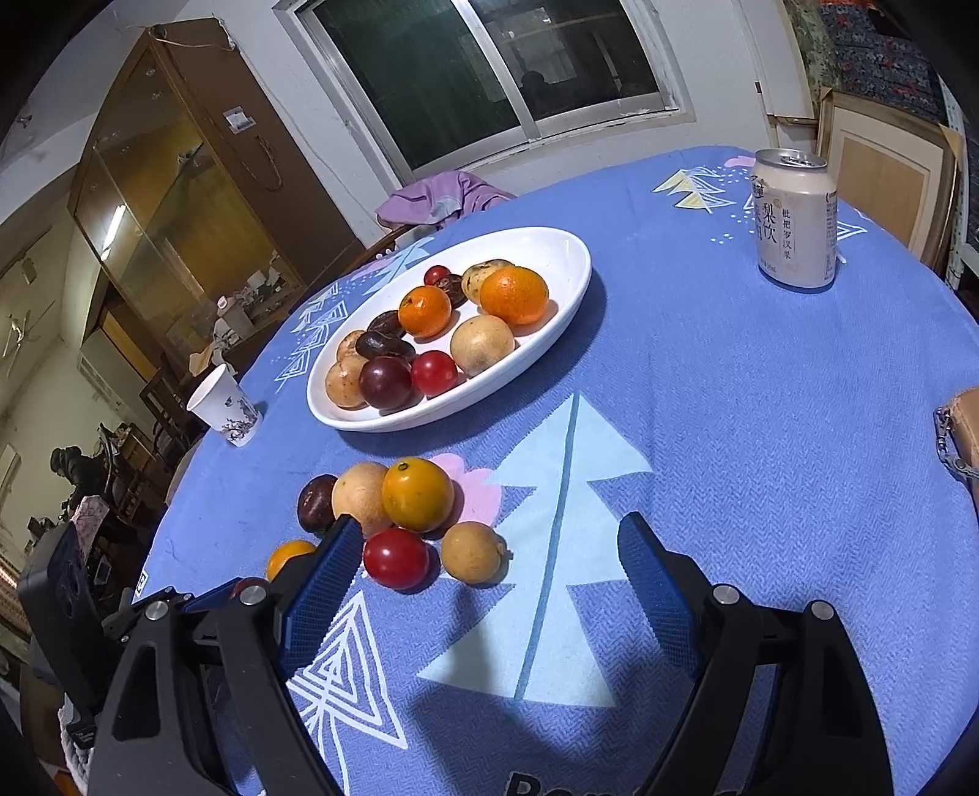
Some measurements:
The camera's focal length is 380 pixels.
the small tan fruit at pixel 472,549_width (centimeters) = 2.7
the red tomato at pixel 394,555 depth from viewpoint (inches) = 6.4
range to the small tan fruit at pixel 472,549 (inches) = 6.0
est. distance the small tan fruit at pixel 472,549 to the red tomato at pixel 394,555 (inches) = 1.5
